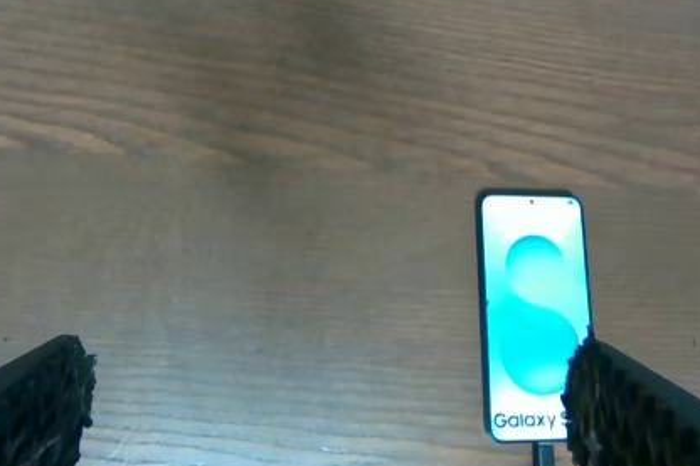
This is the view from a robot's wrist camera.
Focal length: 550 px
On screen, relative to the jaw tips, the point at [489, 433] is lower.
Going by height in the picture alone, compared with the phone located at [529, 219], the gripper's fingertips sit lower.
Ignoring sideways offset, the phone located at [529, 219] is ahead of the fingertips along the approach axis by 24.6cm.
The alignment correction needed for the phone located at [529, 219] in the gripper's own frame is 13.1cm right and 11.6cm down.
